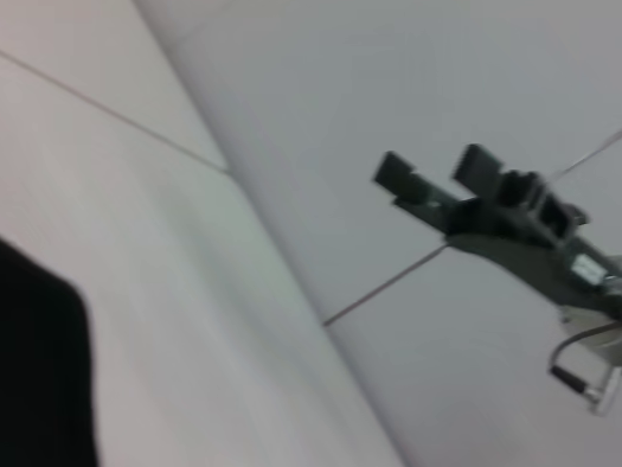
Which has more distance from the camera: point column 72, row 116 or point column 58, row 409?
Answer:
Point column 72, row 116.
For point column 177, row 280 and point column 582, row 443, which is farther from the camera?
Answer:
Point column 582, row 443 is further.
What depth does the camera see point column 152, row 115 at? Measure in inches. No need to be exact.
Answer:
Depth: 26 inches.
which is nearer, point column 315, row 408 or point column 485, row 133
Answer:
Point column 315, row 408 is closest.
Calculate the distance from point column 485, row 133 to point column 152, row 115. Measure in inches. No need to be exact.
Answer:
Around 14 inches.
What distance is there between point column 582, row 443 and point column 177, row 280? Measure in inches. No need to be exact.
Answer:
That's roughly 19 inches.
